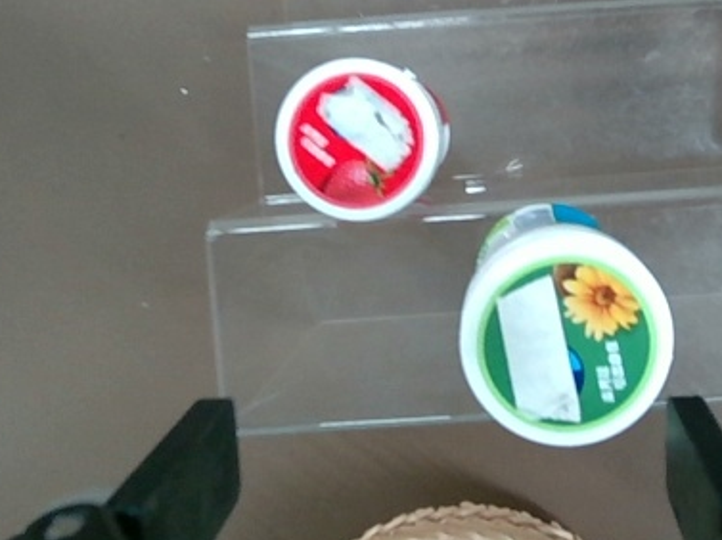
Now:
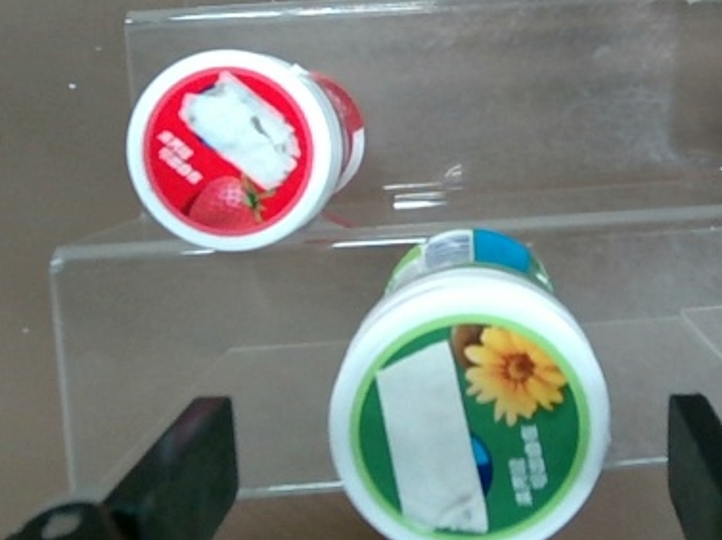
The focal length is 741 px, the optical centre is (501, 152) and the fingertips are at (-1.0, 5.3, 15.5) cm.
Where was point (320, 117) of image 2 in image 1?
[429, 112]
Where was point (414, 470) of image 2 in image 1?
[525, 373]
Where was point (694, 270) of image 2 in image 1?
out of view
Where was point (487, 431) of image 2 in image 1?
[580, 345]
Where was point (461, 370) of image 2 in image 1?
[560, 298]
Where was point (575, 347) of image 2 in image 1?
[646, 282]
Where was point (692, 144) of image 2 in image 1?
out of view
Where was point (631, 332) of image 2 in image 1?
[681, 291]
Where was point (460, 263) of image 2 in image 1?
[548, 224]
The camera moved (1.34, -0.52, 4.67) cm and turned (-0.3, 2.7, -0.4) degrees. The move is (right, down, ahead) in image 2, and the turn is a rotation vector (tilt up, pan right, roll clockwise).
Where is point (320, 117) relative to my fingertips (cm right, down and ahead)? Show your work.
Match in image 1: (429, 112)
Lens distortion: small
With the camera's turn undone = (429, 112) rotated by (0.3, -2.7, 0.4) degrees = (394, 107)
Parallax in x = 394 − 320 = 74 px
Pixels from centre = 394 − 501 = -107 px
Depth = (focal length × move right − pixels from centre × move ahead) / parallax = (741 × 1.34 − (-107) × 4.67) / 74 = (992.94 − (-499.69)) / 74 = 1492.63 / 74 = 20.2 cm
Right of the camera = (x − centre x) × depth / focal length = (320 − 501) × 20.2 / 741 = -4.9 cm
Down from the camera = (y − centre y) × depth / focal length = (117 − 152) × 20.2 / 741 = -1.0 cm
From the fingertips = (right, down, depth) − fingertips = (-4.9, -1.0, 20.2) − (-1.0, 5.3, 15.5) = (-3.9, -6.3, 4.7) cm
Between the fingers? no
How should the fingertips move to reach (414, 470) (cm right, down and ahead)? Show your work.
Match in image 1: (525, 373)
Lens distortion: small
With the camera's turn undone = (525, 373) rotated by (0.3, -2.7, 0.4) degrees = (489, 369)
Parallax in y = 369 − 470 = -101 px
Pixels from centre = 369 − 152 = 217 px
Depth = (focal length × move down − pixels from centre × move ahead) / parallax = (741 × (-0.52) − 217 × 4.67) / (-101) = (-385.32 − 1013.39) / (-101) = -1398.71 / (-101) = 13.8 cm
Right of the camera = (x − centre x) × depth / focal length = (414 − 501) × 13.8 / 741 = -1.6 cm
Down from the camera = (y − centre y) × depth / focal length = (470 − 152) × 13.8 / 741 = 5.9 cm
From the fingertips = (right, down, depth) − fingertips = (-1.6, 5.9, 13.8) − (-1.0, 5.3, 15.5) = (-0.6, 0.6, -1.7) cm
Between the fingers? yes
